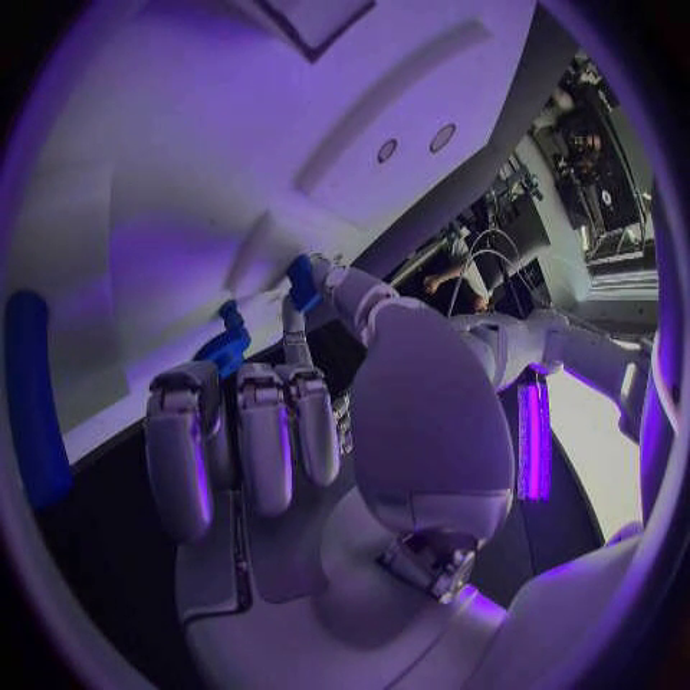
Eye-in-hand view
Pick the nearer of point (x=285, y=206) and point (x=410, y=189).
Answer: point (x=285, y=206)
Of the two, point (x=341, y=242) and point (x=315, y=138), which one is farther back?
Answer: point (x=341, y=242)
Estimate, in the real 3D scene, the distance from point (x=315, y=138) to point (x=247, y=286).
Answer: 0.08 metres
